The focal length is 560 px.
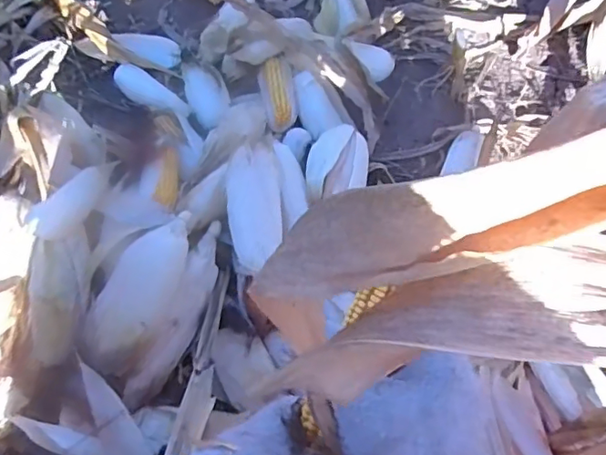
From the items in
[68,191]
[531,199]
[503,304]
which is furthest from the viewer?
[68,191]

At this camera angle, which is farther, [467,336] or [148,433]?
[148,433]

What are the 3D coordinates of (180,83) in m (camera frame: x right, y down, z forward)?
(-0.230, -0.272, 1.047)

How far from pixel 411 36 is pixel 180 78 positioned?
47.0 centimetres

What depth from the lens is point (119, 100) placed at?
3.348 ft

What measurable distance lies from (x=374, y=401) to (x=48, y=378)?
0.55 meters

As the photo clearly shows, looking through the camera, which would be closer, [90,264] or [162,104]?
[90,264]

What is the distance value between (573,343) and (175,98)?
928 mm

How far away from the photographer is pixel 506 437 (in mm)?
638

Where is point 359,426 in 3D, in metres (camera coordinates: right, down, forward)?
(0.031, 0.110, 0.317)

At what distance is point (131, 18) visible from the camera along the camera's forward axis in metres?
1.14

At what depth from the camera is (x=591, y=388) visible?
694 millimetres

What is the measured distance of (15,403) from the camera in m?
0.73

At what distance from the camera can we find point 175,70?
1.05 m

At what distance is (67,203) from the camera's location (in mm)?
762

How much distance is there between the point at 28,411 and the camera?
736mm

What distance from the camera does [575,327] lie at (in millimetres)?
164

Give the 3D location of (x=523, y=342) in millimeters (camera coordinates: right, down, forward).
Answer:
(65, 34, 168)

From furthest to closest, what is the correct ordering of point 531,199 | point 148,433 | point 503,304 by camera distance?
1. point 148,433
2. point 503,304
3. point 531,199

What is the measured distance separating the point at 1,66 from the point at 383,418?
976 millimetres

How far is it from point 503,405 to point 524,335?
53.9cm

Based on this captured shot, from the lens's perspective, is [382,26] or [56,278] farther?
[382,26]

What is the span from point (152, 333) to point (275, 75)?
51.6 centimetres
